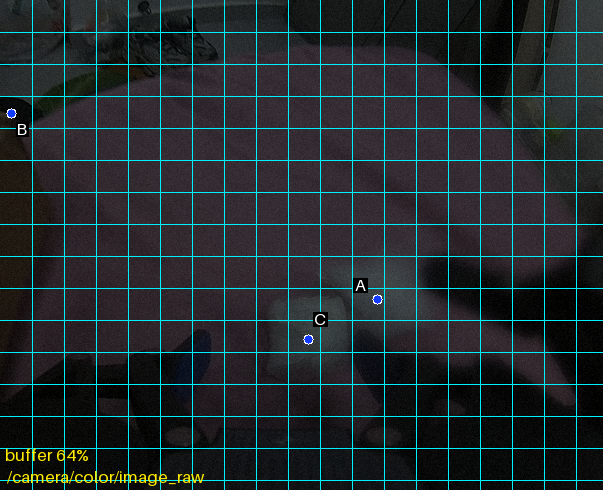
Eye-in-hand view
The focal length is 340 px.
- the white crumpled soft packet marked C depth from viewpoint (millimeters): 160
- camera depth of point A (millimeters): 178
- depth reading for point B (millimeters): 598
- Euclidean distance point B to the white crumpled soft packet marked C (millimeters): 947
